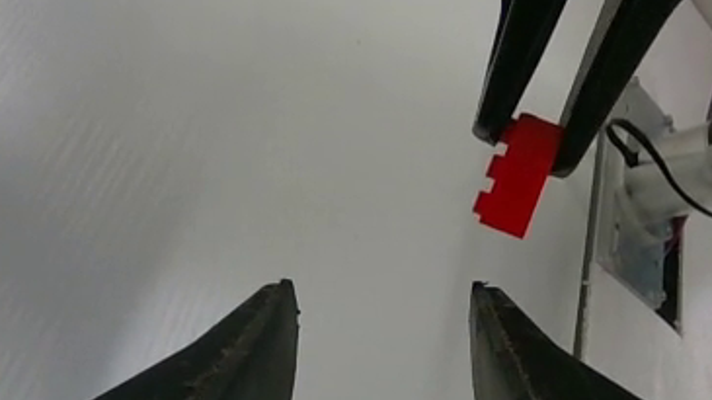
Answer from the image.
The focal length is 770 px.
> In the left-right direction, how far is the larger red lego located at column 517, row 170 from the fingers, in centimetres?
2.7 cm to the right
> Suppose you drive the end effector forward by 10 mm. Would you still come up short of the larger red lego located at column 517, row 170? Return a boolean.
True
